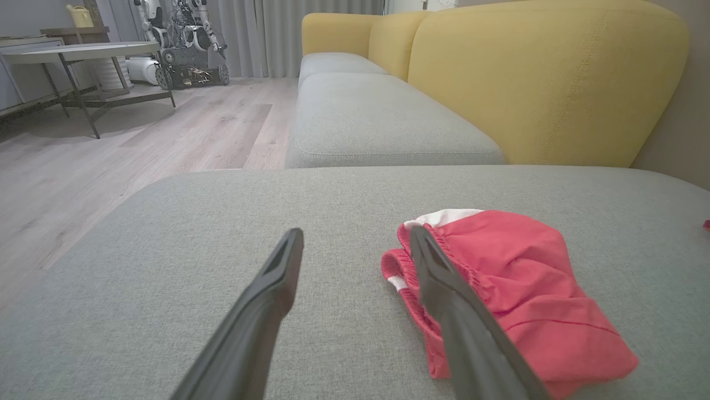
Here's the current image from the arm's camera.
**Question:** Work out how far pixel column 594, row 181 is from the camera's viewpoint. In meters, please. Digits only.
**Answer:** 0.45

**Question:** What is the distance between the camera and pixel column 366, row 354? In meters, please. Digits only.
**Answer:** 0.20

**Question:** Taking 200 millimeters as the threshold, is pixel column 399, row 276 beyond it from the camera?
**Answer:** Yes.

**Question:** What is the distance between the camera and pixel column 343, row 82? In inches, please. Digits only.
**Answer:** 47

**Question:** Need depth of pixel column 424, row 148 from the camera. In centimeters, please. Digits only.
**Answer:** 65

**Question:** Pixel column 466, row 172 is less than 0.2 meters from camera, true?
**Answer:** No.

